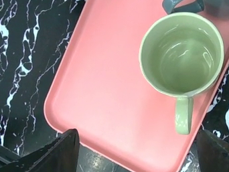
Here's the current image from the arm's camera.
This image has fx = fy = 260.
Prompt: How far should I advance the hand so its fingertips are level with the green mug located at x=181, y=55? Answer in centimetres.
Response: 18.8

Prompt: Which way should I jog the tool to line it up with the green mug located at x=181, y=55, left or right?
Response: right

